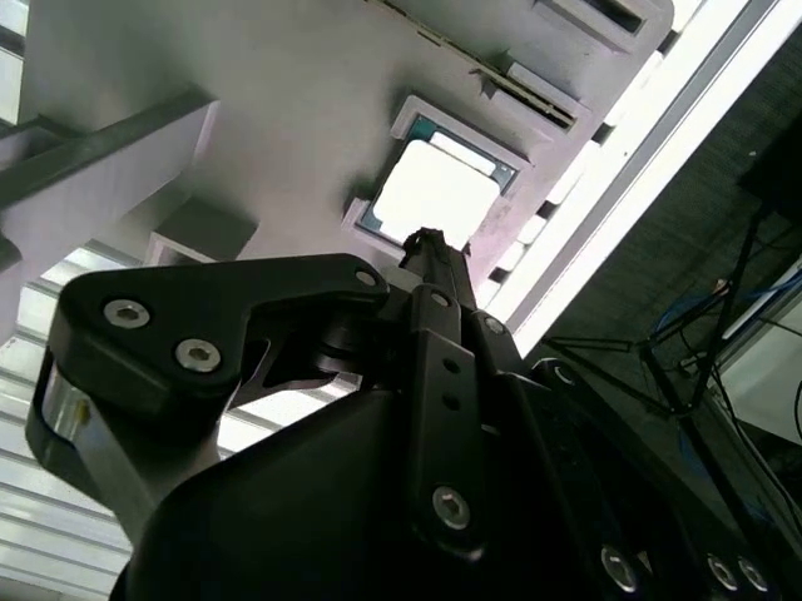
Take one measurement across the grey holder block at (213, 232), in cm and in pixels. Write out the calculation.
Physical size ≈ 4.5 cm
Edge pixels: (153, 232), (255, 232)
Size in pixels = 255 − 153 = 102 px
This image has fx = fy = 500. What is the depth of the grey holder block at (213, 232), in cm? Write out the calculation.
Distance = focal length × physical size ÷ size in pixels = 500 × 4.5 ÷ 102 = 22.1 cm
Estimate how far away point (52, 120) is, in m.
0.212
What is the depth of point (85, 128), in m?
0.214
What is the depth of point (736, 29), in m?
0.188
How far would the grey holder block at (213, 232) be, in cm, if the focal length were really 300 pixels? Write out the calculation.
Distance = focal length × physical size ÷ size in pixels = 300 × 4.5 ÷ 102 = 13.2 cm
